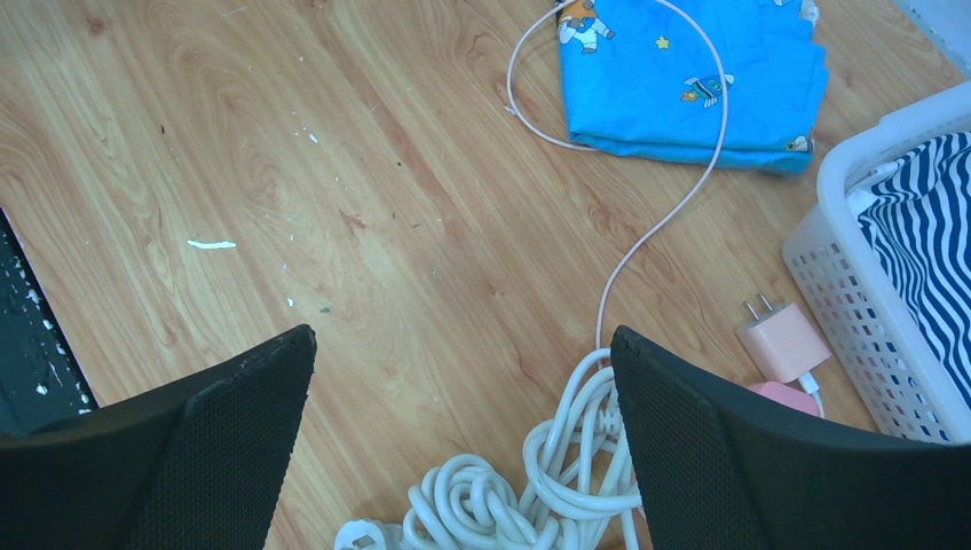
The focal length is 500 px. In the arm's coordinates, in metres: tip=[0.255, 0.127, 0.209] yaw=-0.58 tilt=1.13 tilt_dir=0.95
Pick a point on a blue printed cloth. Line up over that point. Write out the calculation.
Blue printed cloth: pixel (641, 86)
Going straight down, the gripper lands at: (446, 375)
Offset right in the picture ≈ 0.140 m
Offset up in the picture ≈ 0.210 m
Picture right, in the arm's axes = (cos(yaw), sin(yaw)) = (cos(-0.58), sin(-0.58)) = (0.836, -0.548)
Picture up, in the arm's axes = (-sin(yaw), cos(yaw)) = (0.548, 0.836)
Move = offset right × picture right + offset up × picture up = 0.140 × (0.836, -0.548) + 0.210 × (0.548, 0.836) = (0.232, 0.099) m
New position = tip + move = (0.255, 0.127) + (0.232, 0.099) = (0.487, 0.226) m
Distance to move = √(0.232² + 0.099²) = 0.252 m
Already lined up (within 0.02 m)? 0.252 ≥ 0.02, so no
